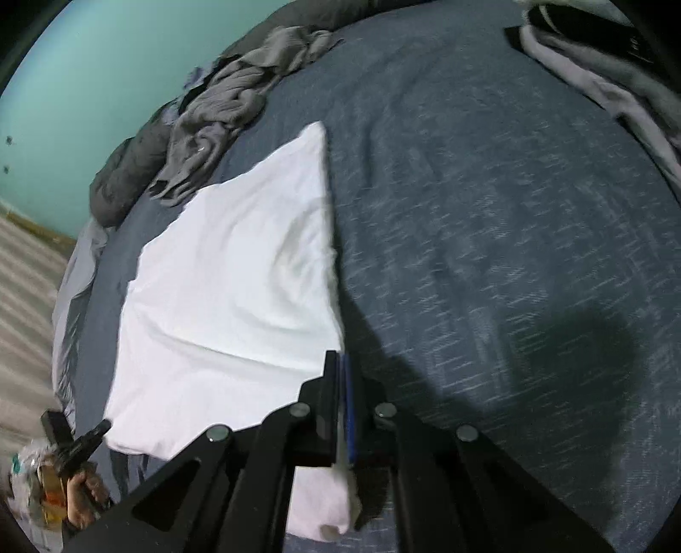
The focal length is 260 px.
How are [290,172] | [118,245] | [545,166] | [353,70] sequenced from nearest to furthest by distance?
[545,166], [290,172], [353,70], [118,245]

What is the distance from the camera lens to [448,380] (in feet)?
0.391

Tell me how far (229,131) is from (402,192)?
41.4cm

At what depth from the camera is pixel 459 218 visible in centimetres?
14.9

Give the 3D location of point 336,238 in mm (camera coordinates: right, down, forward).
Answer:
(-2, -38, 195)

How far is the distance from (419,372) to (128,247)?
2.754ft

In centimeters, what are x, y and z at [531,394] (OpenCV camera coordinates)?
(9.3, 5.1, 9.3)

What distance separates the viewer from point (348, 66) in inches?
13.05

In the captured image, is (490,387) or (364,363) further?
(364,363)

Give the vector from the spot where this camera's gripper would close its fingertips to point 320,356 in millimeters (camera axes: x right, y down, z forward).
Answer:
(-12, 3, 21)

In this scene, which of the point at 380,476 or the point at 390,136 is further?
the point at 390,136

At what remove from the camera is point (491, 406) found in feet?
0.335

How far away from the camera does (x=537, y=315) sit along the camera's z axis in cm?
10.5

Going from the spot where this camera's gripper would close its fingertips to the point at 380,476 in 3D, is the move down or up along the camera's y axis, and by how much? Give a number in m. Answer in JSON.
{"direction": "down", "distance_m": 0.065}

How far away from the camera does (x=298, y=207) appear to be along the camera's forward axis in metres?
0.217

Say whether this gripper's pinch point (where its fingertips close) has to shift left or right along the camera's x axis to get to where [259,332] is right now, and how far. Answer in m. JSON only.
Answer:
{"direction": "left", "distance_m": 0.060}

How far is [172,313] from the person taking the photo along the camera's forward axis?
27.2 cm

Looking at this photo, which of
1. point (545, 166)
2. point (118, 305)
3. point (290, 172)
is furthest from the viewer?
point (118, 305)

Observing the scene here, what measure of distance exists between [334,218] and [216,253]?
0.470 feet

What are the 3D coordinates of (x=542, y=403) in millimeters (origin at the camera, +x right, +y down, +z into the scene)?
(98, 55, 88)

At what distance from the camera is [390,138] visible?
210mm

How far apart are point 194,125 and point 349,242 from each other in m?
0.512

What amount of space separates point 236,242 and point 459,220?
0.679 ft

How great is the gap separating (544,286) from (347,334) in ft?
0.397

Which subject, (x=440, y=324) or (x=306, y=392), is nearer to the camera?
(x=306, y=392)

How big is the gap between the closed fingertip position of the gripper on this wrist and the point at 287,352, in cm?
5.0

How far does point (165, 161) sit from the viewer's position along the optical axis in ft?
2.305
